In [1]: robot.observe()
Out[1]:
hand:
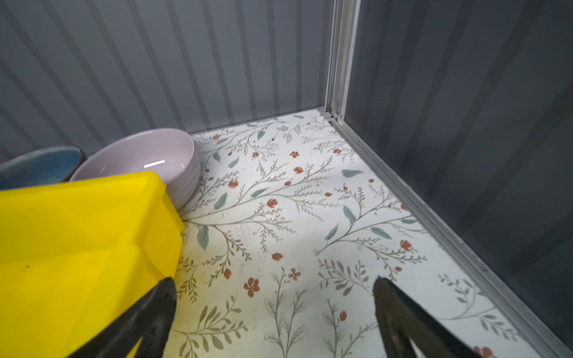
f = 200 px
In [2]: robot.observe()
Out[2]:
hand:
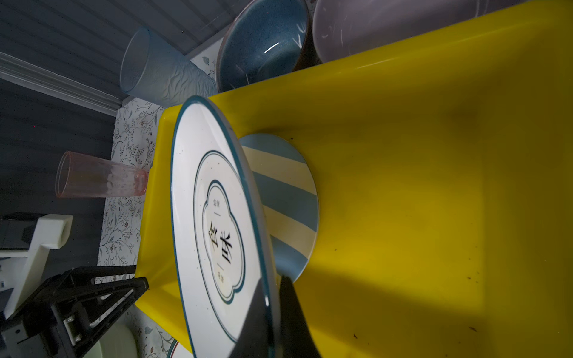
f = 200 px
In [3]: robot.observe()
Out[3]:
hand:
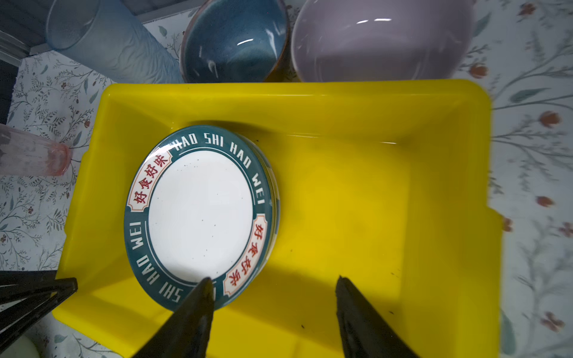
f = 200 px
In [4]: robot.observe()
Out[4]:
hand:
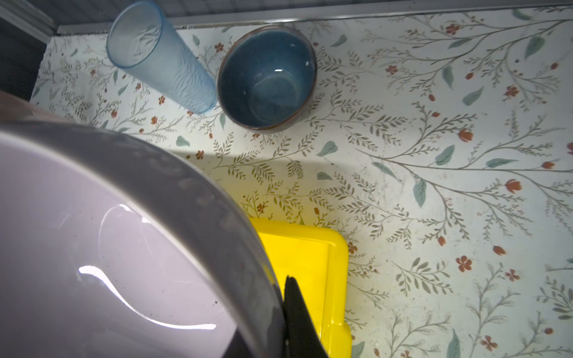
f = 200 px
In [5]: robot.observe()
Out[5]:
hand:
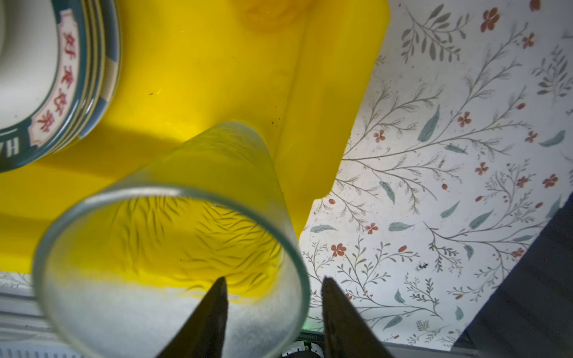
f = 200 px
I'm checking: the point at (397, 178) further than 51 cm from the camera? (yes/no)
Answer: no
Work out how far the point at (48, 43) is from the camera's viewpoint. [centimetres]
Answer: The depth at the point at (48, 43) is 12.7 cm.
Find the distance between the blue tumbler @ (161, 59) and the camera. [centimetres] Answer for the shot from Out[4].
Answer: The z-distance from the camera to the blue tumbler @ (161, 59) is 23.8 cm.
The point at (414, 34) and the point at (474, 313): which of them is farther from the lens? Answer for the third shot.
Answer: Of the point at (414, 34) and the point at (474, 313), the more distant from the viewpoint is the point at (414, 34).
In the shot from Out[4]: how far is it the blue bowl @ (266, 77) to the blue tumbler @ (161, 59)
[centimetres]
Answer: The segment joining the blue bowl @ (266, 77) and the blue tumbler @ (161, 59) has a length of 15.6 cm.
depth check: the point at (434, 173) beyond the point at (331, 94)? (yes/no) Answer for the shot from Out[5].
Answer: yes
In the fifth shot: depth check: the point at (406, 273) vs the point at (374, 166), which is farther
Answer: Of the two, the point at (406, 273) and the point at (374, 166), the farther is the point at (406, 273).
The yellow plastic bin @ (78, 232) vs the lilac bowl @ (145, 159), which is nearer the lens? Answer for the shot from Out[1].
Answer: When the yellow plastic bin @ (78, 232) and the lilac bowl @ (145, 159) are compared by distance to the camera, the closer is the yellow plastic bin.
